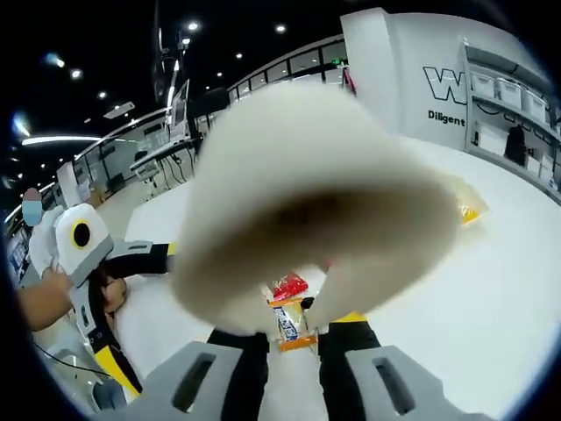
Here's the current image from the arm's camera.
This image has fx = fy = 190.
* **farther from viewpoint point x=395, y=338 vs point x=302, y=281:** point x=302, y=281
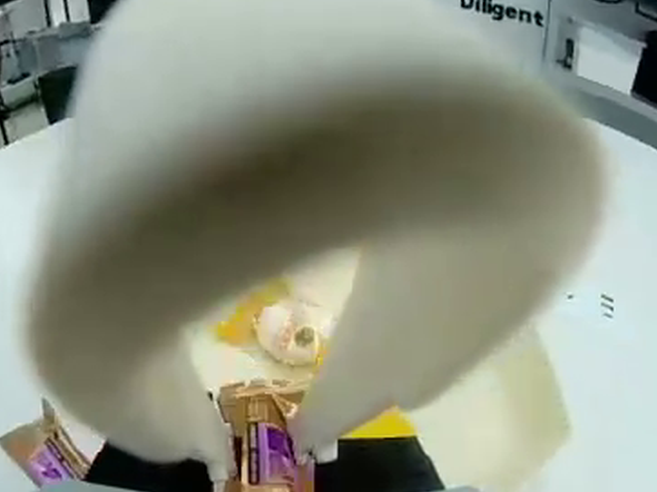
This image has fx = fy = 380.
* **farther from viewpoint point x=73, y=442 vs the pale shallow container @ x=509, y=405:** pale shallow container @ x=509, y=405
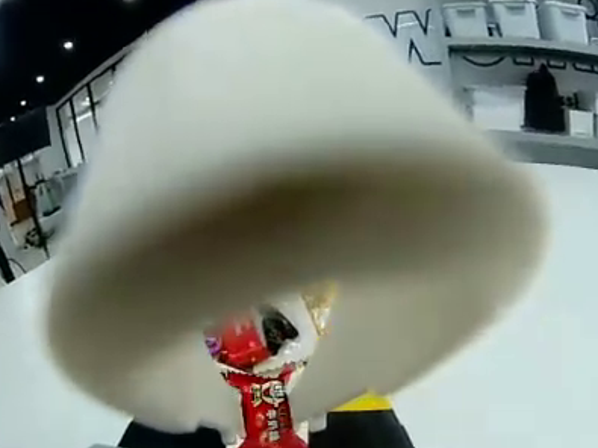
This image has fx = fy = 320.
* **farther from viewpoint point x=149, y=445 vs point x=477, y=394:** point x=477, y=394
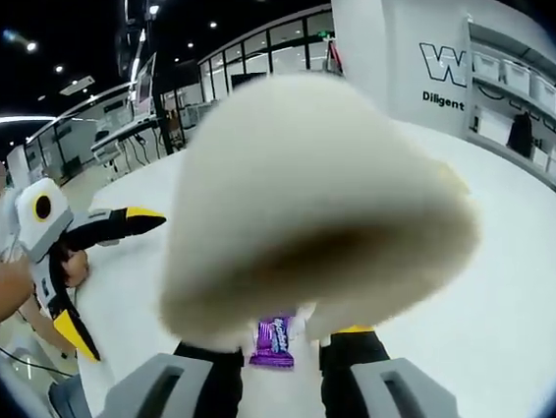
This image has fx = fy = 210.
* **farther from viewpoint point x=359, y=88 vs point x=226, y=59:** point x=226, y=59
